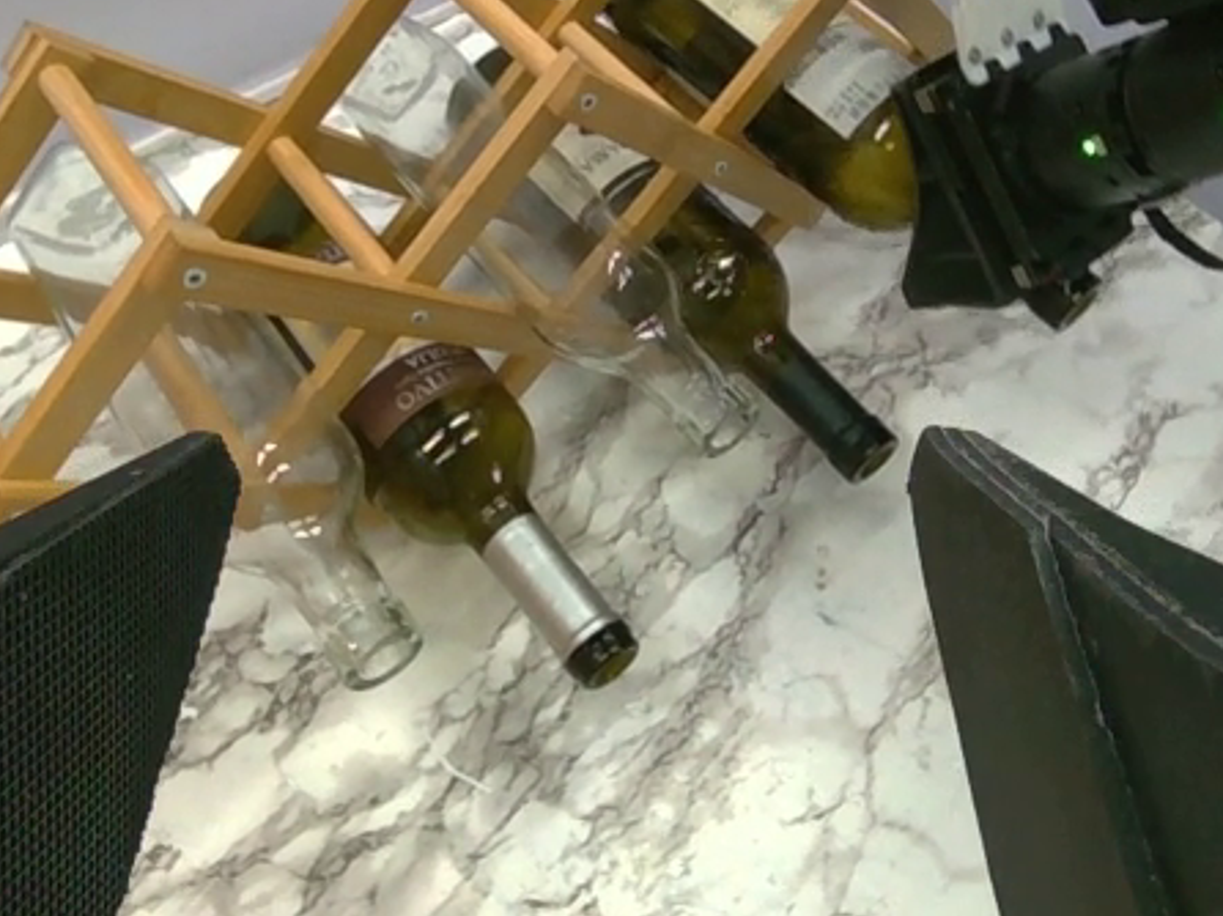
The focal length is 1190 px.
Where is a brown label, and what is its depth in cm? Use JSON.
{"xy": [426, 371], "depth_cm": 48.5}
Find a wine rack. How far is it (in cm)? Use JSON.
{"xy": [379, 297], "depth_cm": 42.9}
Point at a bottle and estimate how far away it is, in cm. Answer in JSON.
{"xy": [700, 1], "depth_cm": 54.8}
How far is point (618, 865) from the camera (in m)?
0.477
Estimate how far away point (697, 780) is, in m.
0.501
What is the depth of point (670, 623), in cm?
54.7
